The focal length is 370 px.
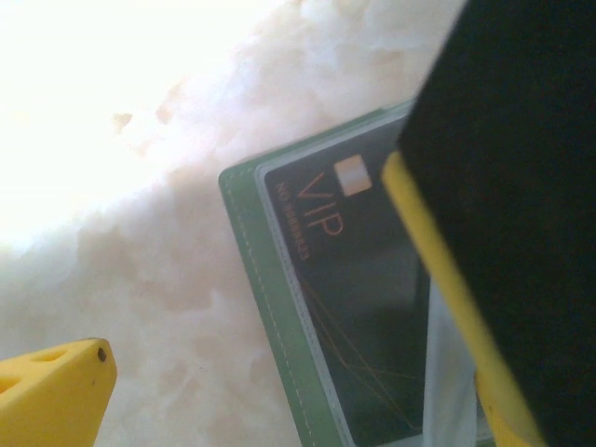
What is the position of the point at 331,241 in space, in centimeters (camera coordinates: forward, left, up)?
(11.0, -1.2, -0.5)

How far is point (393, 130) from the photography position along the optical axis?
4.37 inches

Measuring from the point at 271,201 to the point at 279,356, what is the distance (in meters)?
0.048

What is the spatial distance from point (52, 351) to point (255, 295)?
0.179ft

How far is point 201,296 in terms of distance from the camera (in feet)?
0.428

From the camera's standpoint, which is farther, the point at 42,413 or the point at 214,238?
the point at 214,238

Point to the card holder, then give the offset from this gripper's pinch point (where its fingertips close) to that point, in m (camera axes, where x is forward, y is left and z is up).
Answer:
[265, 279], offset (0.021, 0.009, 0.018)

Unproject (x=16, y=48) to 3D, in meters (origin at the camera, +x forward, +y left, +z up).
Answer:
(0.174, 0.133, 0.086)

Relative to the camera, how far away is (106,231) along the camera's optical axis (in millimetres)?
146

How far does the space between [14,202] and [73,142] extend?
39 millimetres

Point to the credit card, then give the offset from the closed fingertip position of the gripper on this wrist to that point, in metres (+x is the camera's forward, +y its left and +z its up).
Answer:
[350, 279], offset (0.014, -0.016, 0.019)

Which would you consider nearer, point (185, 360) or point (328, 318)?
point (328, 318)

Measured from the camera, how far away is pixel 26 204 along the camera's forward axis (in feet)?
0.524

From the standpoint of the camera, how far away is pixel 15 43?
175 mm

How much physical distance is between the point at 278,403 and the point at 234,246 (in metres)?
0.054

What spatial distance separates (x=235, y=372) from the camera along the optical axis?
0.123 meters

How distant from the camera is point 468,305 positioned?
3.9cm

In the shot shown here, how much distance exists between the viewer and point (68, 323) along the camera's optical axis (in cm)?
14.5

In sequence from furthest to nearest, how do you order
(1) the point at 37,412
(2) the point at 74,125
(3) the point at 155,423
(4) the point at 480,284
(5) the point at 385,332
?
1. (2) the point at 74,125
2. (3) the point at 155,423
3. (5) the point at 385,332
4. (1) the point at 37,412
5. (4) the point at 480,284
